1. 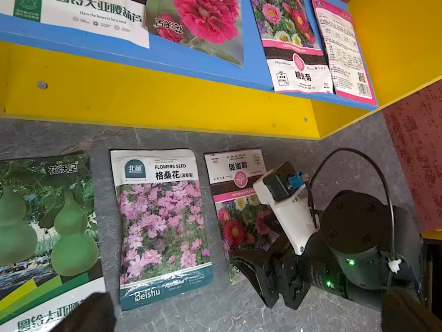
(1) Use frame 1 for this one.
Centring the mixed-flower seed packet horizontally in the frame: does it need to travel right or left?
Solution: Left
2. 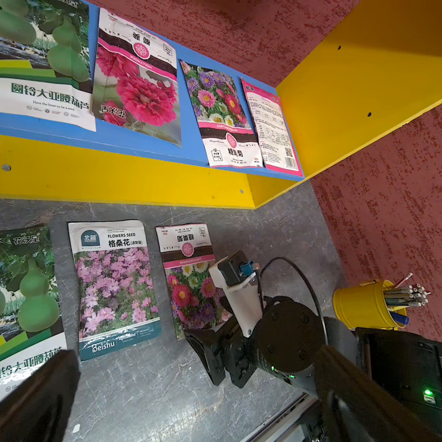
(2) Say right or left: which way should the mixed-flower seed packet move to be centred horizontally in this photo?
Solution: Right
